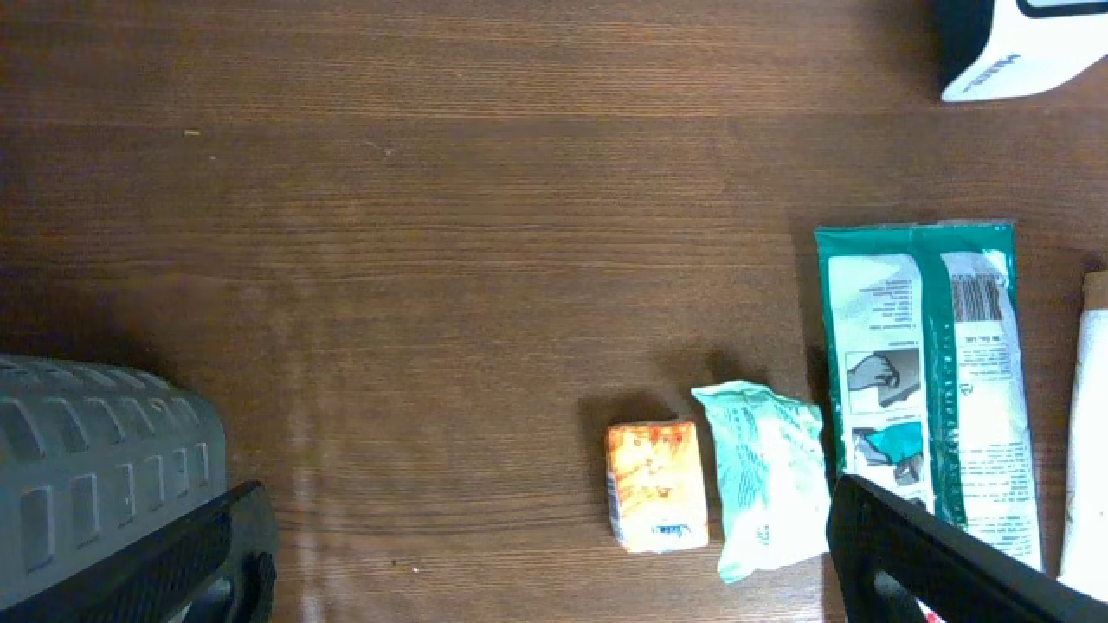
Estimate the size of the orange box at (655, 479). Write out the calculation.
Actual size: about 7.7 cm
Opposite edges: (651, 423), (661, 551)
Size in the image = sqrt((661 - 651)^2 + (551 - 423)^2) = 128 px
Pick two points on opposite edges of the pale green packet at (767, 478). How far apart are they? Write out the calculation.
Actual size: about 11.1 cm
Opposite edges: (754, 385), (780, 567)
Size in the image = sqrt((780 - 754)^2 + (567 - 385)^2) = 184 px
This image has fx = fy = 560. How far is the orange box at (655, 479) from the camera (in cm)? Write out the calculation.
Depth = focal length * actual size / size in the image = 560 * 7.7 / 128 = 33.7 cm
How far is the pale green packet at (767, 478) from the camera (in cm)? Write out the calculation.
Depth = focal length * actual size / size in the image = 560 * 11.1 / 184 = 33.8 cm
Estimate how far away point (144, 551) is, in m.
0.07
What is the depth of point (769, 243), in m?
0.38
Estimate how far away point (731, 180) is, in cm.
37.8
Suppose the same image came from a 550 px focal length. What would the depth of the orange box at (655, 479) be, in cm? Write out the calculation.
Depth = focal length * actual size / size in the image = 550 * 7.7 / 128 = 33.1 cm
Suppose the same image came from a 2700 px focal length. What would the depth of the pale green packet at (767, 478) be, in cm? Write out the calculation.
Depth = focal length * actual size / size in the image = 2700 * 11.1 / 184 = 162.9 cm
